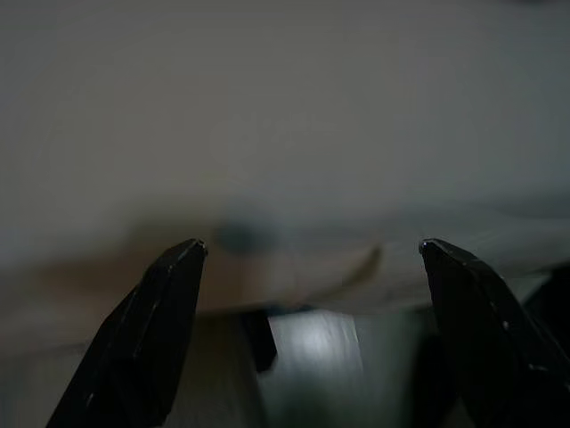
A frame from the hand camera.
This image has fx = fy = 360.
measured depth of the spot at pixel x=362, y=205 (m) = 0.135
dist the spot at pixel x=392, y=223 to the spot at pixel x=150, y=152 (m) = 0.092
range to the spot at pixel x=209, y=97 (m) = 0.138
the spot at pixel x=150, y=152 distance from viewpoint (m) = 0.131
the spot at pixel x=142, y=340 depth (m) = 0.068
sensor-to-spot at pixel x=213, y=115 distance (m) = 0.137
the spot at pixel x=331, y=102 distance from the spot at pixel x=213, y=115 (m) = 0.046
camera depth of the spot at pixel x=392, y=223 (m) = 0.137
